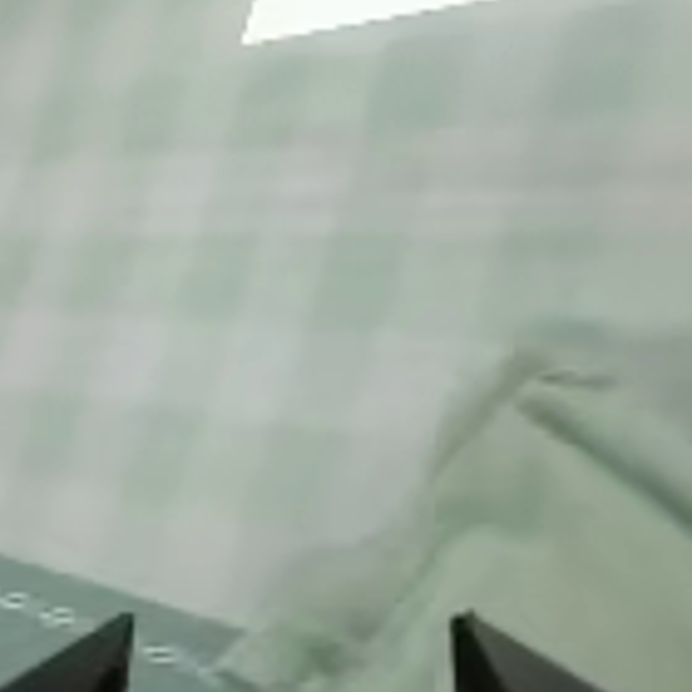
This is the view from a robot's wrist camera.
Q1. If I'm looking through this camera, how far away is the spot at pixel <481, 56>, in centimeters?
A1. Looks like 42.6 cm.

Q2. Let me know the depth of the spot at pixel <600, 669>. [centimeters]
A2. Looks like 33.6 cm.

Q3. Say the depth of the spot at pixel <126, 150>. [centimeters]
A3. Close to 56.0 cm.

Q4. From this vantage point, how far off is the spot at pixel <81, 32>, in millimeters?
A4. Around 621 mm.

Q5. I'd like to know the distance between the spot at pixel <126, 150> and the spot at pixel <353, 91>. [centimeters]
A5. Estimated: 14.6 cm.

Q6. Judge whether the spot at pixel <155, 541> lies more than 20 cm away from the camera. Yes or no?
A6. Yes.

